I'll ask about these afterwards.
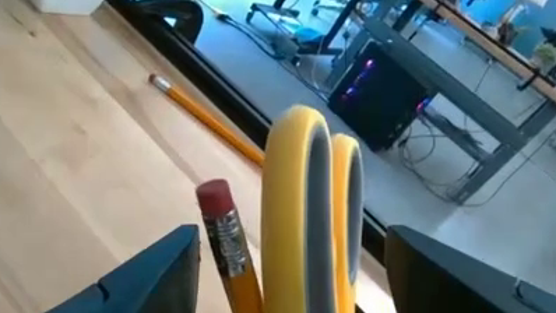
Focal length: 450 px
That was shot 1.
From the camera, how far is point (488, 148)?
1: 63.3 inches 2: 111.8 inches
2

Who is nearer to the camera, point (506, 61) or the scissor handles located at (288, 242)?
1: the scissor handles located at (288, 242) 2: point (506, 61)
1

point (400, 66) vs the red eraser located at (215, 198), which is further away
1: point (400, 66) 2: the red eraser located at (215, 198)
1

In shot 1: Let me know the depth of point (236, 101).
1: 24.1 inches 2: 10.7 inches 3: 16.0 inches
3

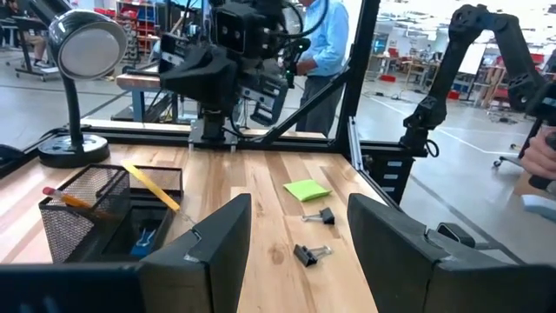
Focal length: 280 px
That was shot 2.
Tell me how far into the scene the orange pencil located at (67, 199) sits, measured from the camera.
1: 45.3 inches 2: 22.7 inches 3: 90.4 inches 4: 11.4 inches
4

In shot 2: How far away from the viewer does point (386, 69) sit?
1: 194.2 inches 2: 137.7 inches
1

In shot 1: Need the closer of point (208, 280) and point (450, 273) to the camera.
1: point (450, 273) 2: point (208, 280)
1

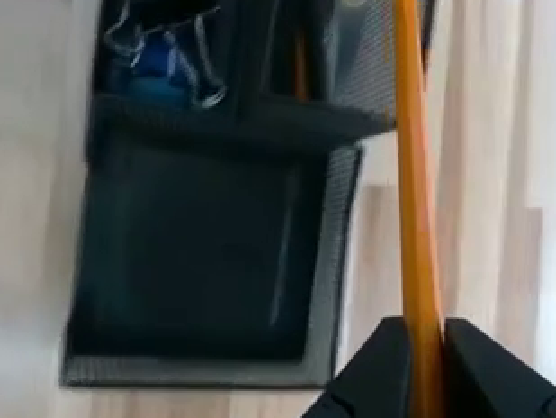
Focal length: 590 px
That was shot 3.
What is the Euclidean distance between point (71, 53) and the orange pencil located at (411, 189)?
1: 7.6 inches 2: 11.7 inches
1

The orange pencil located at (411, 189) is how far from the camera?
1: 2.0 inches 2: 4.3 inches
2

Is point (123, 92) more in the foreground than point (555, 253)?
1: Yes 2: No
1

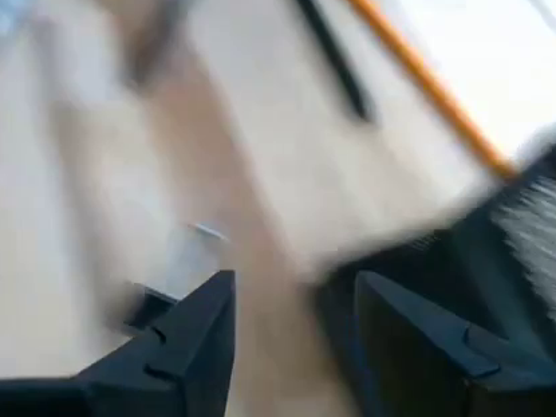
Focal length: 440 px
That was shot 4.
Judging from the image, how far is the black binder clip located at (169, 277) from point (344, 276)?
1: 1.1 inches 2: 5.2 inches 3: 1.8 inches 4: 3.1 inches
4

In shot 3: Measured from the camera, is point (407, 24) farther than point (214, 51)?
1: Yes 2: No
2

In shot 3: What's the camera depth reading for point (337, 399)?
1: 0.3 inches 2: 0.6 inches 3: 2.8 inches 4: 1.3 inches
3

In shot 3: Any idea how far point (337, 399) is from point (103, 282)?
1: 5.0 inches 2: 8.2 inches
2

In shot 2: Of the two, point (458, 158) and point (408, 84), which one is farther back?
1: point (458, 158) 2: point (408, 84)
2

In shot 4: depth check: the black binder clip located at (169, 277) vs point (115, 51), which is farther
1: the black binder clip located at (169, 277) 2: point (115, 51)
2

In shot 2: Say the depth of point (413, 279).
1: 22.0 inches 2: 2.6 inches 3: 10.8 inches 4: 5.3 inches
2

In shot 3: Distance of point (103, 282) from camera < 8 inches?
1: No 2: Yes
1

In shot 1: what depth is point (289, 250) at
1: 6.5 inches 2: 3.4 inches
2

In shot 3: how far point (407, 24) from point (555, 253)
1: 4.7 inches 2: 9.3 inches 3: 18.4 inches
2

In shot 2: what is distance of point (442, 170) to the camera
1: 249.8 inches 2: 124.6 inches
2

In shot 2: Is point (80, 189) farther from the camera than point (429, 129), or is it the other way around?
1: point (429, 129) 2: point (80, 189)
1

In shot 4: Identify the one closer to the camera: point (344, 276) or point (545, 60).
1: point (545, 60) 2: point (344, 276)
2

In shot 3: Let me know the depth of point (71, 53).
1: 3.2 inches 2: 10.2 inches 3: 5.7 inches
2

